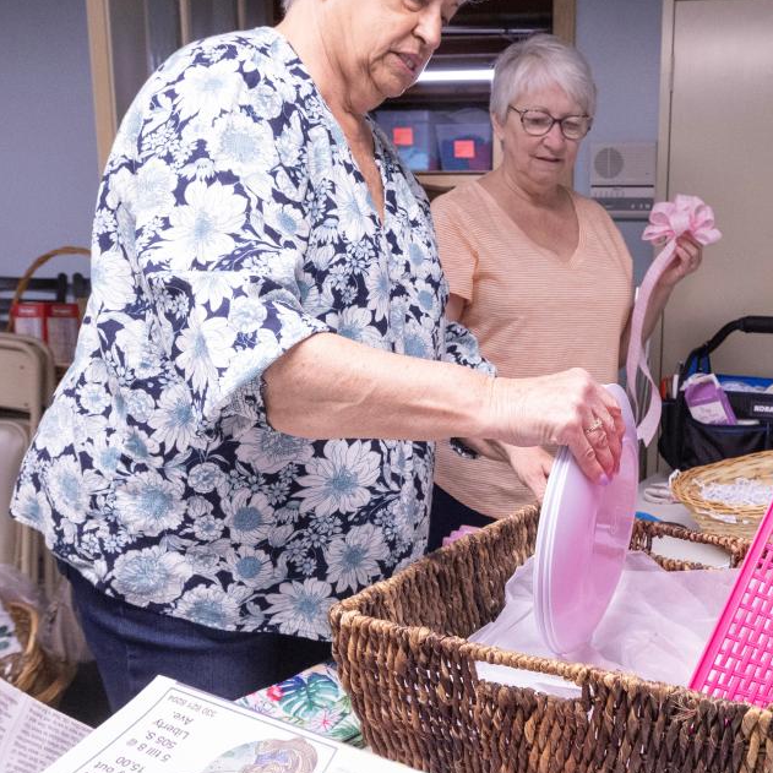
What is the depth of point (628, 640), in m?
0.862
